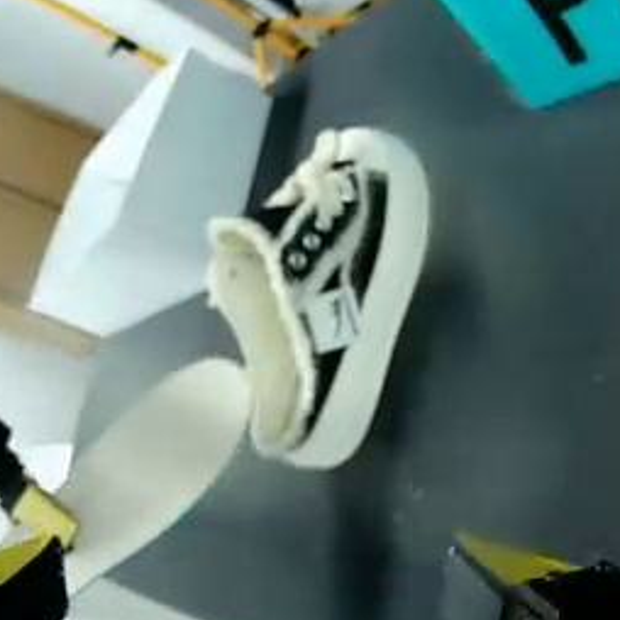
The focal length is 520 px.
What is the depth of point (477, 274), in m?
0.302
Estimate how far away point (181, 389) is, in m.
0.357
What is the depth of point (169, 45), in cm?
207.1
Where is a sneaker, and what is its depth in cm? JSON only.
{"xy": [313, 279], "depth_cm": 31.2}
